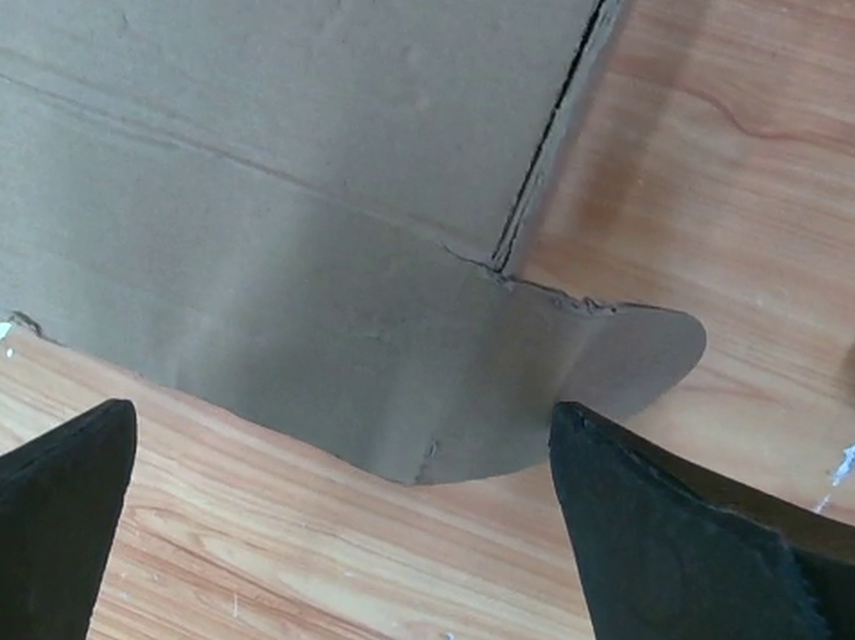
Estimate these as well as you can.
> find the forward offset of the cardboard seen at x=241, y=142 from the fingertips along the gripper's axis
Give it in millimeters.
approx. 33 mm
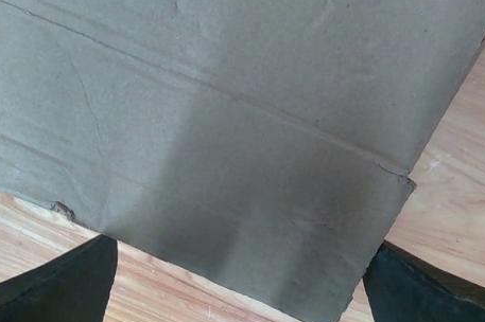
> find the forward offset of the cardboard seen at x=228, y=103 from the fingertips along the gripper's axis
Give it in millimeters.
approx. 16 mm
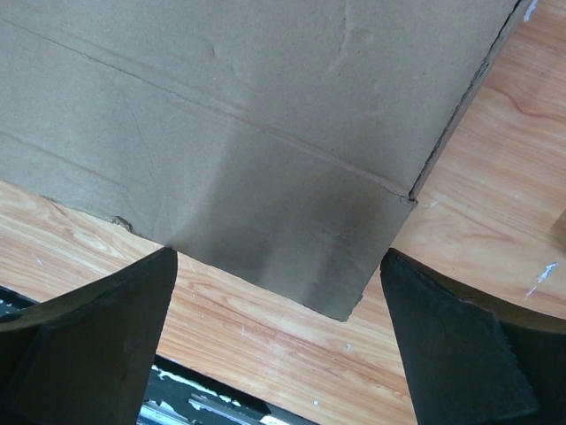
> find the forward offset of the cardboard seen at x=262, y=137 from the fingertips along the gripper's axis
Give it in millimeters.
approx. 15 mm
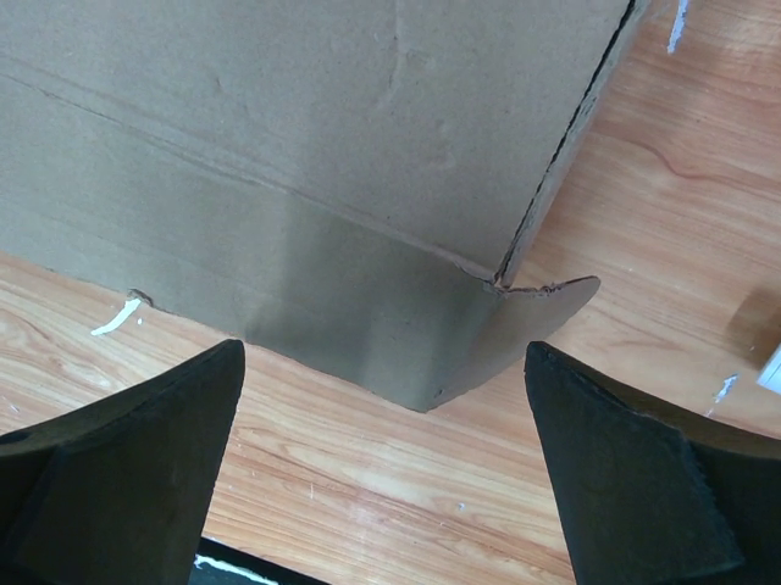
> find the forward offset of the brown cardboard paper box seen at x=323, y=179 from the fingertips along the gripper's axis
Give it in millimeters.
approx. 19 mm
